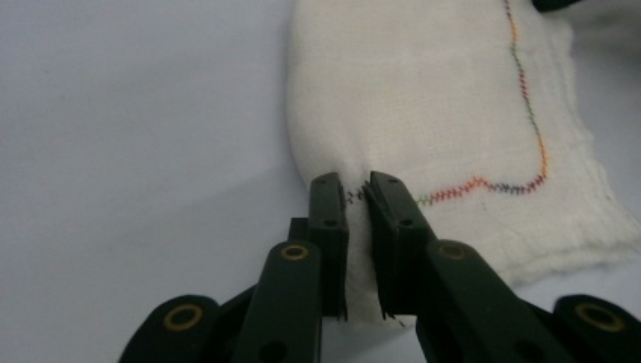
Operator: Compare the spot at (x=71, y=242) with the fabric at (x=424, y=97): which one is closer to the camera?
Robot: The spot at (x=71, y=242).
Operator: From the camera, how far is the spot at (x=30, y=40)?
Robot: 0.126 metres.
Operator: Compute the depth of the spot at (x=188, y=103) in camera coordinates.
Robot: 0.126 metres.
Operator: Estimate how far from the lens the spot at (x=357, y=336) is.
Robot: 0.086 metres.
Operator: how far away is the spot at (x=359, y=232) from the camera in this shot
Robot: 0.091 metres.
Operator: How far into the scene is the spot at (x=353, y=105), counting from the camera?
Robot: 0.116 metres.
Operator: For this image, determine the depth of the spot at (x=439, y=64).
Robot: 0.139 metres.
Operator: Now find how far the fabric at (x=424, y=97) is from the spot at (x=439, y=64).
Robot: 0.023 metres.
